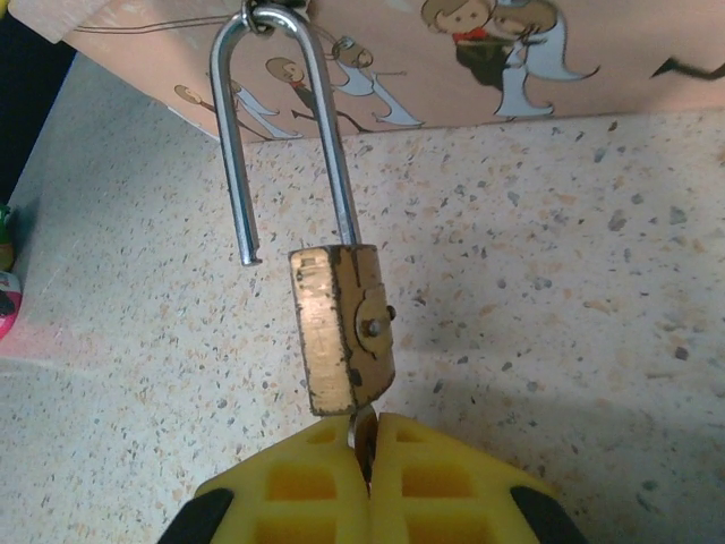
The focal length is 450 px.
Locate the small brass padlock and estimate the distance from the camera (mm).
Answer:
(340, 329), 69 mm

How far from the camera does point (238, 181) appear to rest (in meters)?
0.09

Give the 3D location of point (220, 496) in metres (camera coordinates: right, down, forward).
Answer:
(-0.020, 0.031, 0.062)

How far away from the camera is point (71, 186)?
35.5 centimetres

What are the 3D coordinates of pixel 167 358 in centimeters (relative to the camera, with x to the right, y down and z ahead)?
(-7.8, 3.3, 17.5)

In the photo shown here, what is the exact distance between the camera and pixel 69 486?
18.9 cm

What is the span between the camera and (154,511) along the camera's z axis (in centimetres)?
14.8

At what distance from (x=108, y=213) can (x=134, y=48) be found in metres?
0.17

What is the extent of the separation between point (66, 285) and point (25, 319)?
0.06 metres

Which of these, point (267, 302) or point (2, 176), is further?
point (2, 176)

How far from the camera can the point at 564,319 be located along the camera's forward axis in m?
0.09

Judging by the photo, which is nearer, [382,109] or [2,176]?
[382,109]

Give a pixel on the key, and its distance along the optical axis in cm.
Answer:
(364, 431), 8.3 cm

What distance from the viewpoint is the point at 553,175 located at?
99 mm

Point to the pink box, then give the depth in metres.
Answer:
(475, 57), 0.091 metres

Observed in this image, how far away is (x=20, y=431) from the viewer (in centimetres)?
24.6

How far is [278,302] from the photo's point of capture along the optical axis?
0.473 ft

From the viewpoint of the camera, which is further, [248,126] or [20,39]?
[20,39]

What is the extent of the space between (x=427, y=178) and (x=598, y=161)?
4.3cm

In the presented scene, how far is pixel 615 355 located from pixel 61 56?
2.522ft
